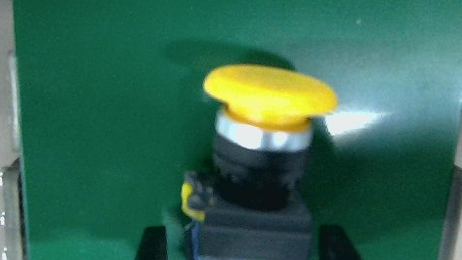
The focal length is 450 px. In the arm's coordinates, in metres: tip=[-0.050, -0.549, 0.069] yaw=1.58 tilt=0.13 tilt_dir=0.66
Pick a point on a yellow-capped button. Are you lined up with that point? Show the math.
Yellow-capped button: at (266, 97)
Where the gripper would land: (246, 246)
Error right in the picture ≈ 0.003 m
Error up in the picture ≈ 0.060 m
Picture right, in the arm's axes = (cos(yaw), sin(yaw)) = (cos(1.58), sin(1.58)) = (-0.009, 1.000)
Picture up, in the arm's axes = (-sin(yaw), cos(yaw)) = (-1.000, -0.009)
Move = error right × picture right + error up × picture up = 0.003 × (-0.009, 1.000) + 0.060 × (-1.000, -0.009) = (-0.060, 0.002) m
Target = tip + move = (-0.050, -0.549) + (-0.060, 0.002) = (-0.110, -0.547) m
Length of the move = √((-0.060)² + 0.002²) = 0.060 m
Lined up (within 0.02 m)? 0.060 ≥ 0.02, so no
